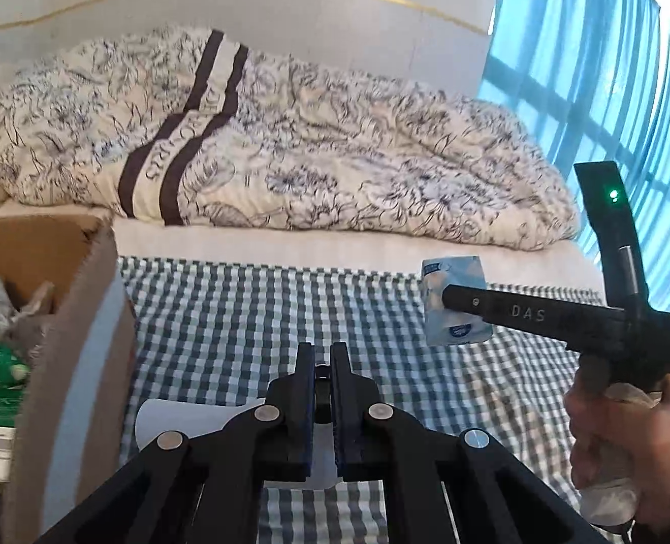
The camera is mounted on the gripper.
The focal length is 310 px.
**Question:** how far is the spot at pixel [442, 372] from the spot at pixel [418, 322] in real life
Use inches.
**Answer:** 3.0 in

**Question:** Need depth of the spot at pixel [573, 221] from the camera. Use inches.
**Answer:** 22.5 in

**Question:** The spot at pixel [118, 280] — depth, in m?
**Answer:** 0.208 m

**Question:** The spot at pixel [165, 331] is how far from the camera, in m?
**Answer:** 0.297 m

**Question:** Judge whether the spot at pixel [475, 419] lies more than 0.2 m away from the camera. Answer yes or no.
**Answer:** Yes

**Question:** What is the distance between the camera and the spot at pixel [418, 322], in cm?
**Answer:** 37.7 cm

